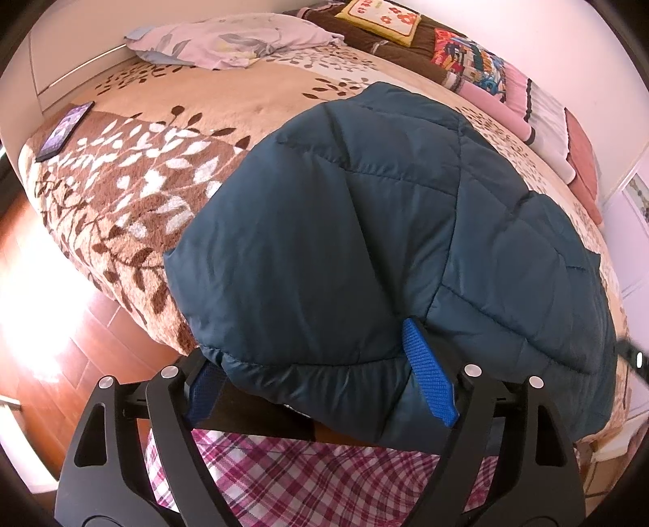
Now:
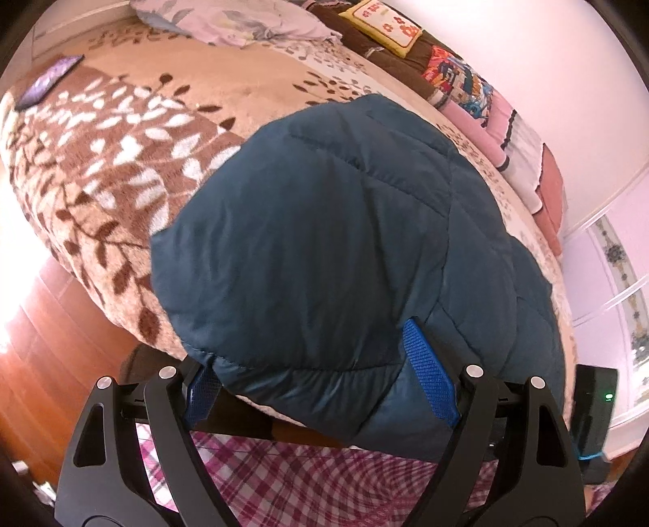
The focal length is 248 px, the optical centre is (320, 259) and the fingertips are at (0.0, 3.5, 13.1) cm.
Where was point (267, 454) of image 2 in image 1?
[302, 454]
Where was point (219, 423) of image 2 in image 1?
[254, 424]
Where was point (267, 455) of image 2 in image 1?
[301, 455]
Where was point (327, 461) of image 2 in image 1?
[369, 460]
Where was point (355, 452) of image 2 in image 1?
[401, 451]
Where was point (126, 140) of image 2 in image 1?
[149, 174]
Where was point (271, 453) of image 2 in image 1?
[306, 453]
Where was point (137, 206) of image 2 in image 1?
[167, 232]
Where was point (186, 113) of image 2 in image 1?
[202, 140]
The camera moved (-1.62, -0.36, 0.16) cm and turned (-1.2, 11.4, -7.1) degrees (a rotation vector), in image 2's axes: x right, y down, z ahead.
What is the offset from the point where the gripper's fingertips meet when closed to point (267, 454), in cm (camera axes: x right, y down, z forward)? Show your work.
In image 1: (302, 454)
Lens distortion: too large to triangulate
Estimated depth ~ 11.3 cm
Right of the camera ~ -3.2 cm
Down from the camera ~ 11.8 cm
From the fingertips = (right, down, depth) - fingertips = (-3.2, 11.8, 11.3) - (0.0, 3.5, 13.1) = (-3.2, 8.3, -1.8) cm
Would closing now pinch that exact spot? no
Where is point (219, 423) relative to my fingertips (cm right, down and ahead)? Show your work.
In image 1: (254, 424)
Lens distortion: too large to triangulate
Estimated depth ~ 11.8 cm
Right of the camera ~ -6.1 cm
Down from the camera ~ 10.0 cm
From the fingertips = (right, down, depth) - fingertips = (-6.1, 10.0, 11.8) - (0.0, 3.5, 13.1) = (-6.1, 6.5, -1.3) cm
Would closing now pinch that exact spot? no
